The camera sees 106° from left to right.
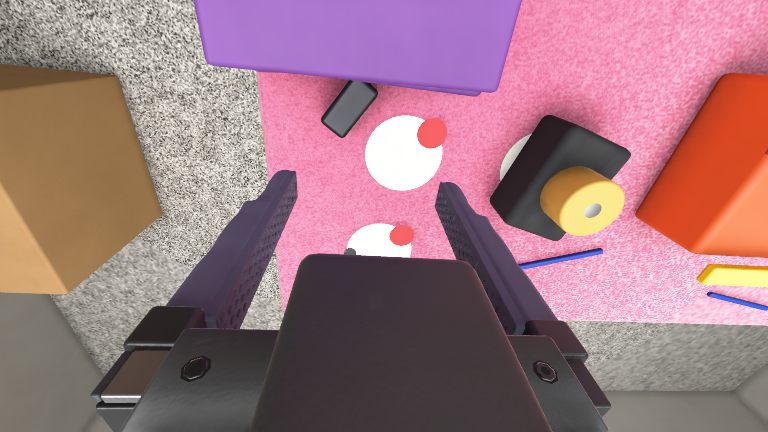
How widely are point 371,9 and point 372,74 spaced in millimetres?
32

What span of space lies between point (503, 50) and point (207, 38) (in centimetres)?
17.1

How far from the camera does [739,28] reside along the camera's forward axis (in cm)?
28.9

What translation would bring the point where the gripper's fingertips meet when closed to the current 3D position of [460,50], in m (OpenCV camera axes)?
(0.054, -0.083, 0.004)

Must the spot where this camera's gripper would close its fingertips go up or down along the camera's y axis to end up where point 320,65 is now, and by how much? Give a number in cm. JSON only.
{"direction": "up", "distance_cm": 7.4}

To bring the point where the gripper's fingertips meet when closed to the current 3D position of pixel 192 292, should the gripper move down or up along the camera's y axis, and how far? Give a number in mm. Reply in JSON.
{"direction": "down", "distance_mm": 36}

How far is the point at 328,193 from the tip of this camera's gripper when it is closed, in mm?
200

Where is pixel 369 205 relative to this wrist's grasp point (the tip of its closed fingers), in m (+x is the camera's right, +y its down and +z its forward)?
(-0.010, 0.002, 0.202)

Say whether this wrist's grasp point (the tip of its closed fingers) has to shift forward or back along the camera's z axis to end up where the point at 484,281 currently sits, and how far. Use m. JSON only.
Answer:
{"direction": "back", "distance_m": 0.064}

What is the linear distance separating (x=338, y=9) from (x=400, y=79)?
50 mm

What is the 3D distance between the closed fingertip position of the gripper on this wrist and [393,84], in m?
0.08

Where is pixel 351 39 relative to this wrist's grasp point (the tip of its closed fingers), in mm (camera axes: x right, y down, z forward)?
(-10, -86, -2)

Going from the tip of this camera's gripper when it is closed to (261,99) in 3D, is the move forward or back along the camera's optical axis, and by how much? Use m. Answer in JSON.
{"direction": "forward", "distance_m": 0.133}

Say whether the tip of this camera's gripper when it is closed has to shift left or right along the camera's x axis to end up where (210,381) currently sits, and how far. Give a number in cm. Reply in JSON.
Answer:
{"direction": "left", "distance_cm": 2.2}

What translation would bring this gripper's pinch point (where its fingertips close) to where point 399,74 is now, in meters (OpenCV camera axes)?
(0.018, -0.071, 0.009)

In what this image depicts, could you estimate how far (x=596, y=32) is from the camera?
0.28 meters

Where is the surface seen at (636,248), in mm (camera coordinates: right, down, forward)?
(376, 48, 431)

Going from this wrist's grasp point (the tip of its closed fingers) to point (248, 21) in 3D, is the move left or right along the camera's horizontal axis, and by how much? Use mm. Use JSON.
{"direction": "left", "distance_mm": 66}

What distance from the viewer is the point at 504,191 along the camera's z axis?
342 millimetres

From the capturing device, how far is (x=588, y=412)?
53 mm
